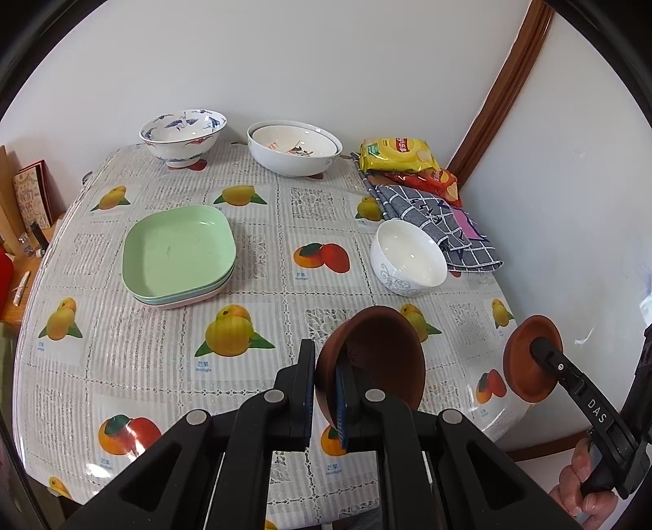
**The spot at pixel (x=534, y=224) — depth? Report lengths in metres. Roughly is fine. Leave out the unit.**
0.46

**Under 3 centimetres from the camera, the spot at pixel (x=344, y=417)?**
No

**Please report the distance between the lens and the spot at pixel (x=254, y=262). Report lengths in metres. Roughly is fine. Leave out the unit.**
0.32

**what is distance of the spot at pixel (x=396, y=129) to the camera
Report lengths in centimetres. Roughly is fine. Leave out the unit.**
56

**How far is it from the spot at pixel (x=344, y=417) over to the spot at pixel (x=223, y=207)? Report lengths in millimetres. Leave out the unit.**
373

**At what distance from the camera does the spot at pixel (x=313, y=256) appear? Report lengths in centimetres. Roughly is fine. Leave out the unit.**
36

